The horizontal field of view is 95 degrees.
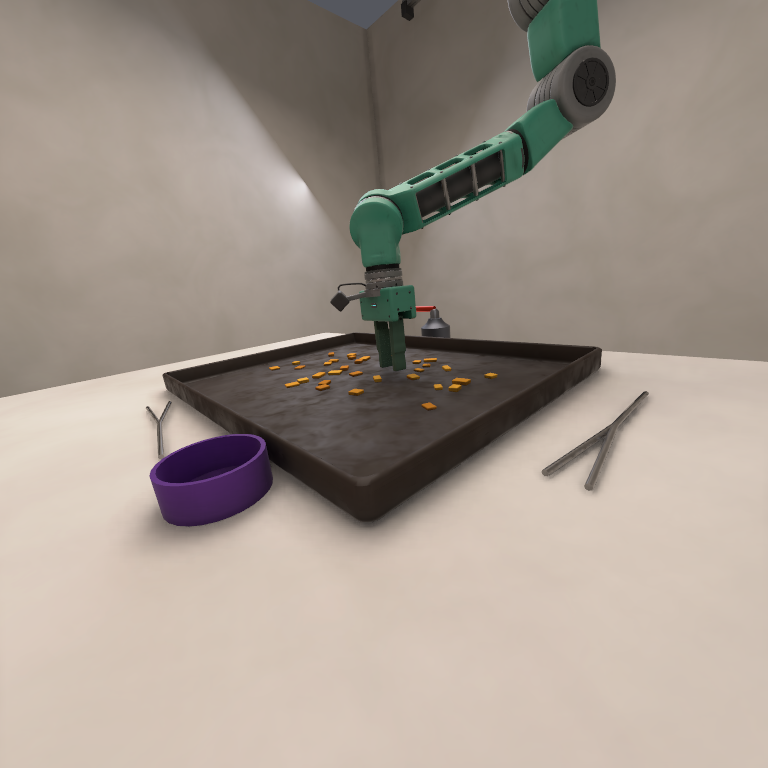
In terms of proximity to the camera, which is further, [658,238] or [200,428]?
[658,238]

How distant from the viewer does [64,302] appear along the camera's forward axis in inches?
63.34

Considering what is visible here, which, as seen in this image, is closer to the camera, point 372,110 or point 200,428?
point 200,428

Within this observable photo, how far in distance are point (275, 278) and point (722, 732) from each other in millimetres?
2431

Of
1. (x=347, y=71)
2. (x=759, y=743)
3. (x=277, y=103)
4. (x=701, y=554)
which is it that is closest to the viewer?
(x=759, y=743)

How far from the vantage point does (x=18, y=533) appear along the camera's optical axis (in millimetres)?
278

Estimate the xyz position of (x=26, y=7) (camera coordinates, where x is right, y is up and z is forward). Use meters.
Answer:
(-1.441, 1.517, 1.410)

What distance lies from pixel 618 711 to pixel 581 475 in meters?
0.170

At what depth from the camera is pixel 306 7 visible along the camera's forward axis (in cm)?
215.3

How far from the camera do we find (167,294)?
1876 millimetres

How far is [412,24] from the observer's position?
219.5cm

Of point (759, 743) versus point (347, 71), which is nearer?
point (759, 743)

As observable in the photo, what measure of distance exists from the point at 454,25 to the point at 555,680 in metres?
2.894

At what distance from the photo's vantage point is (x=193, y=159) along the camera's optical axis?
73.56 inches

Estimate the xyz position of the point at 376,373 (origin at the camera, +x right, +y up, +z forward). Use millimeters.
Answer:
(-14, 19, 633)

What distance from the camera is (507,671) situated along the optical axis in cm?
14.8

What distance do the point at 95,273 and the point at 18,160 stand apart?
477mm

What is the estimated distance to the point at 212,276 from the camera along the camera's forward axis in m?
2.012

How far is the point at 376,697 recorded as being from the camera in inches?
5.66

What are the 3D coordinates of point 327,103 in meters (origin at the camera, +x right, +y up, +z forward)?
(-0.377, 1.871, 2.334)

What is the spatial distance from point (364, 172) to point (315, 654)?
2982 millimetres

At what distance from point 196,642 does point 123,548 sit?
0.387ft

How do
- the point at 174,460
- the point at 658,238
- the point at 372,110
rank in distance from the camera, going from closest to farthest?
the point at 174,460 → the point at 658,238 → the point at 372,110
